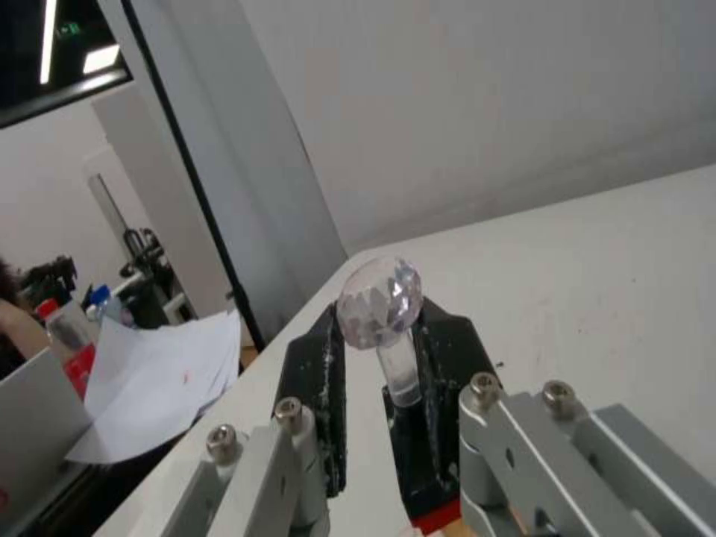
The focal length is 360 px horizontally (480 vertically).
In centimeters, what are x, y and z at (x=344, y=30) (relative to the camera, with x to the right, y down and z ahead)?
(-1.7, -22.4, 44.4)

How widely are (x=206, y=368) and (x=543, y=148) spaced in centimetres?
60.5

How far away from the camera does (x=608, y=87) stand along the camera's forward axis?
0.297m

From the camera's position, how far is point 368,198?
53.7cm

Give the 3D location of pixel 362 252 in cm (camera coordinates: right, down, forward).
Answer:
(0.5, -2.4, 58.2)

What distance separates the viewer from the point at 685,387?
17.6 cm

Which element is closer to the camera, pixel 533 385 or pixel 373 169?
pixel 533 385

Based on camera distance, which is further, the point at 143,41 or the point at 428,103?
the point at 143,41

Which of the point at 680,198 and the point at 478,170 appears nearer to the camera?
the point at 680,198

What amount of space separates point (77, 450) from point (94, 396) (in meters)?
0.088

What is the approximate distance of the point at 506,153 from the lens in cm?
37.7

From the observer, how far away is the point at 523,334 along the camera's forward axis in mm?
260

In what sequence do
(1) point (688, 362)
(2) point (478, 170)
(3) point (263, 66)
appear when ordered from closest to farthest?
(1) point (688, 362) < (2) point (478, 170) < (3) point (263, 66)

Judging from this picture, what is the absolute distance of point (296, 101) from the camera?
554 millimetres

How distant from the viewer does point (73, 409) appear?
0.584m

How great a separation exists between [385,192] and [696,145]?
32.4 cm

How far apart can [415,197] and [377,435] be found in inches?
10.94

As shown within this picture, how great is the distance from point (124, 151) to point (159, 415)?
1.962 meters

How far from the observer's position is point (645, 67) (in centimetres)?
27.7

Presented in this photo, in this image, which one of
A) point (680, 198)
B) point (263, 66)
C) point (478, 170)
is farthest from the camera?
point (263, 66)

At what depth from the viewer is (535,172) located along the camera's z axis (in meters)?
0.366

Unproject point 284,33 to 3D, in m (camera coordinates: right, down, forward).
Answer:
(-0.106, -0.256, 0.513)
